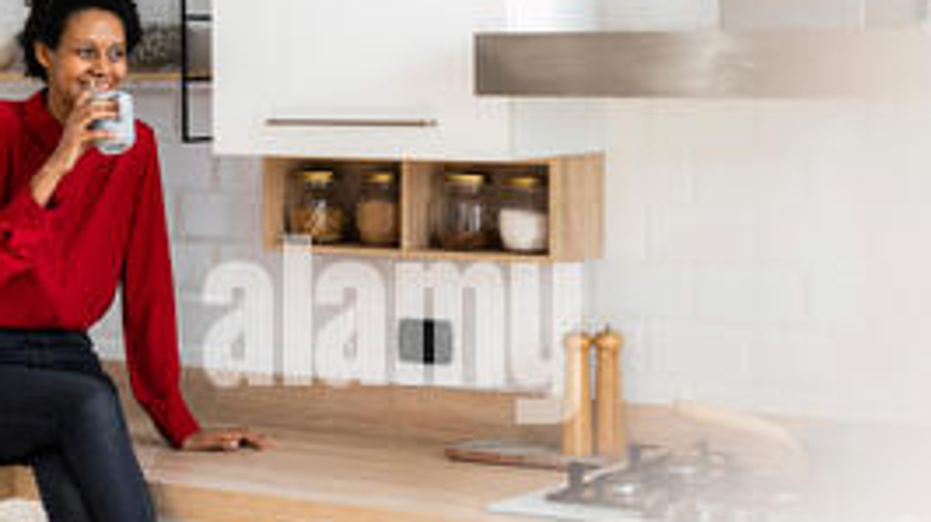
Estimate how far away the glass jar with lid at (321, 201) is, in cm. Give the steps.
Edge pixels: (317, 167), (317, 244)
True size ≈ 13.7 cm
Size in the image = 244 - 167 = 77 px
Focal length ≈ 2040 px
Depth = focal length · true size / size in the image = 2040 · 13.7 / 77 = 363.0 cm
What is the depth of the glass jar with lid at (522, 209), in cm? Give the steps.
Edge pixels: (522, 173), (524, 255)
True size ≈ 13.8 cm
Size in the image = √((524 - 522)² + (255 - 173)²) = 82 px
Depth = focal length · true size / size in the image = 2040 · 13.8 / 82 = 343.3 cm
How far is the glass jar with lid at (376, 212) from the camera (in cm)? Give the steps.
Edge pixels: (377, 167), (376, 248)
True size ≈ 14.1 cm
Size in the image = √((377 - 376)² + (248 - 167)²) = 81 px
Depth = focal length · true size / size in the image = 2040 · 14.1 / 81 = 355.1 cm
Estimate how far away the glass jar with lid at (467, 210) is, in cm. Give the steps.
Edge pixels: (464, 170), (464, 251)
True size ≈ 13.9 cm
Size in the image = 251 - 170 = 81 px
Depth = focal length · true size / size in the image = 2040 · 13.9 / 81 = 350.1 cm
